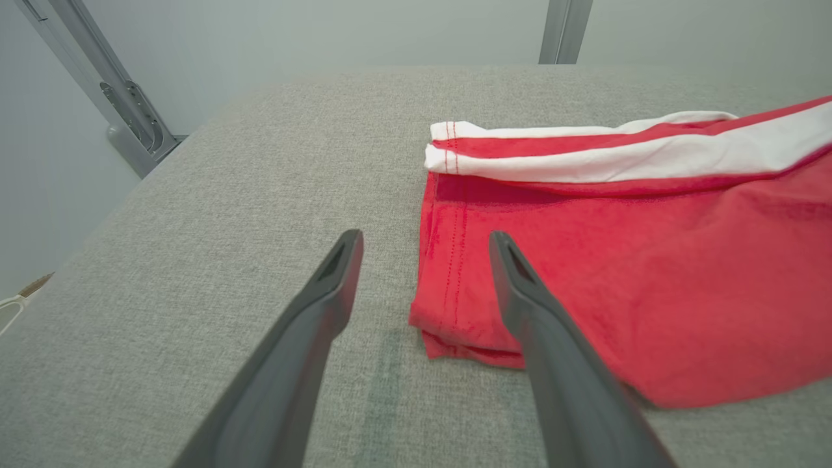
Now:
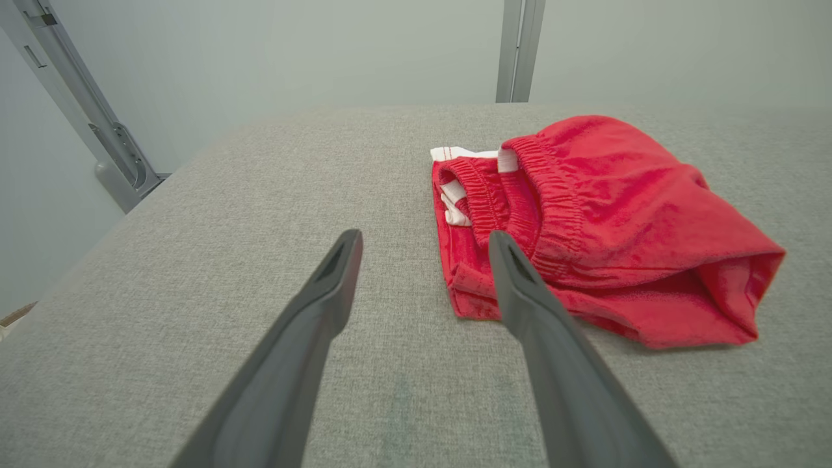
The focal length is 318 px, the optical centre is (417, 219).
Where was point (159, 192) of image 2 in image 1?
[164, 167]
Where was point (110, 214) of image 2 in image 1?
[124, 182]
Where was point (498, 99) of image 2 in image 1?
[542, 62]
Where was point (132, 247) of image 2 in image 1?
[131, 238]
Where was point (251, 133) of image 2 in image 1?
[265, 97]
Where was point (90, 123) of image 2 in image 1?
[101, 82]
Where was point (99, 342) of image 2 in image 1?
[90, 363]
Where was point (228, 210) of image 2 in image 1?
[239, 196]
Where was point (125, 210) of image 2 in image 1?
[139, 178]
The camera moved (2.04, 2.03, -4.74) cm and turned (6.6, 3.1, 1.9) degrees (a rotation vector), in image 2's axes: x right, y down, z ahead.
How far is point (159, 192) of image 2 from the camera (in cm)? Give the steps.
In image 1: (164, 167)
Lens distortion: small
Without the rotation = (164, 167) rotated by (-6.6, -3.1, -1.9) degrees = (137, 212)
Disparity in x = 137 - 159 = -22 px
Pixels from centre = 137 - 417 = -280 px
Depth = (focal length * move right - pixels from centre * move ahead) / disparity = (318 * 2.04 - (-280) * (-4.74)) / (-22) = (648.72 - 1327.2) / (-22) = -678.48 / (-22) = 30.8 cm
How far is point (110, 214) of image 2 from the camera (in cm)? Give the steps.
In image 1: (124, 182)
Lens distortion: too large to triangulate
Depth by eye: about 62.9 cm
